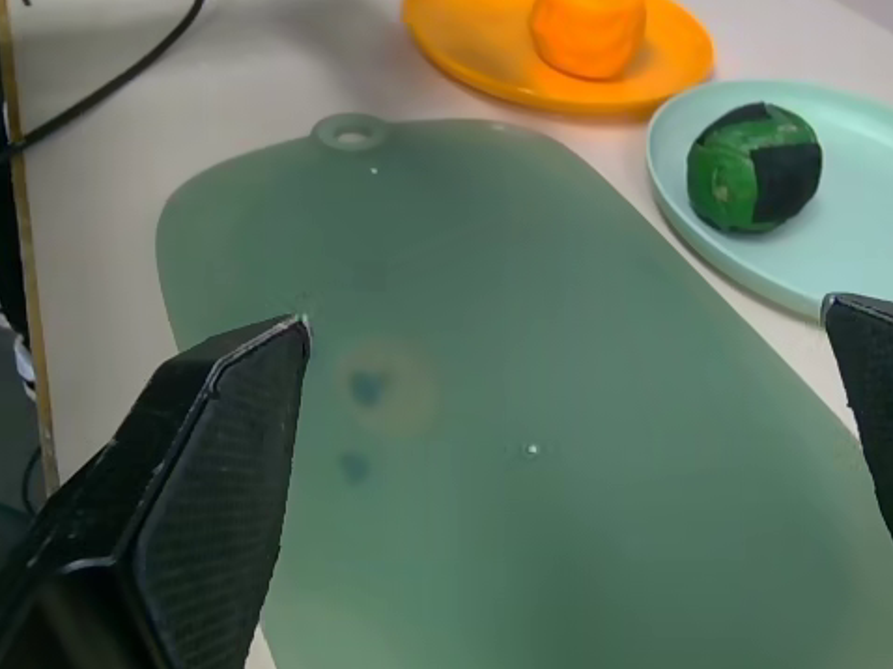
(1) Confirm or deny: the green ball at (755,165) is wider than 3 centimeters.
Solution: yes
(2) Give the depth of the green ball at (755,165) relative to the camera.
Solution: I'd say 0.331 meters.
